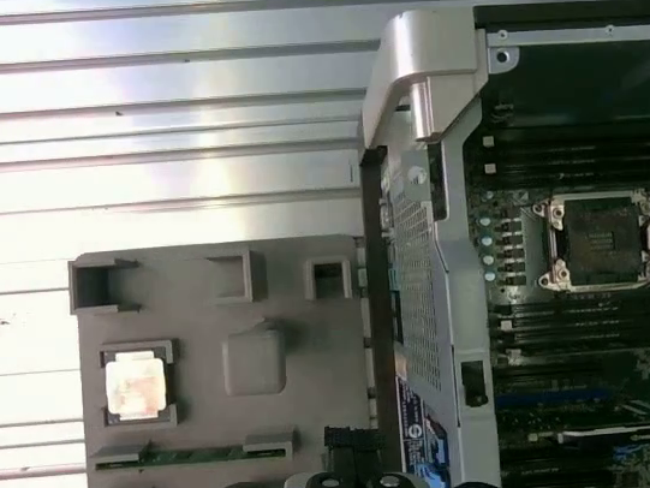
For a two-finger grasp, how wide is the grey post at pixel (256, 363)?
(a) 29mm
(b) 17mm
a
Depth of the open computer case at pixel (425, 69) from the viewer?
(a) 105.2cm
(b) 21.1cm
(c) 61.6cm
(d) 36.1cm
b
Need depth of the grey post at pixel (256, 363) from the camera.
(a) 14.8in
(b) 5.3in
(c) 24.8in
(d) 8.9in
d
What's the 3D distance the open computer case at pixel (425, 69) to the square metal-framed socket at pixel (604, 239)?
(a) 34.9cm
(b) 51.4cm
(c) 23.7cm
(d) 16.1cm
c
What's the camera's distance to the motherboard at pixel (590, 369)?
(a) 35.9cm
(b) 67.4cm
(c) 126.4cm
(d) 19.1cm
a
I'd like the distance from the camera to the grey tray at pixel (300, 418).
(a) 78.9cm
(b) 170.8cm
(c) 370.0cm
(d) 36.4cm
d
